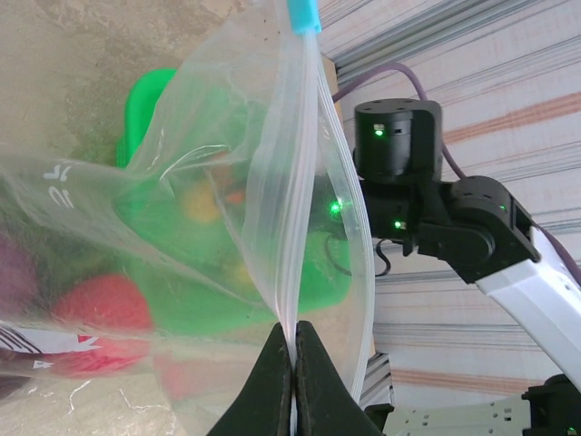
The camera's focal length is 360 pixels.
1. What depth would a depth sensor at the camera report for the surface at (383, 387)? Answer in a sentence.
It's about 79.9 cm away.
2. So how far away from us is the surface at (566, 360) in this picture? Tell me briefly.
Roughly 28.8 cm from the viewpoint.
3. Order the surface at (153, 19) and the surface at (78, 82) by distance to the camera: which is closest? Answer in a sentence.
I'd say the surface at (78, 82).
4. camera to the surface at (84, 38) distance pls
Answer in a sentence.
I'd estimate 38.7 cm.
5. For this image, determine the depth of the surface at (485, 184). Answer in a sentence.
I'd estimate 30.3 cm.
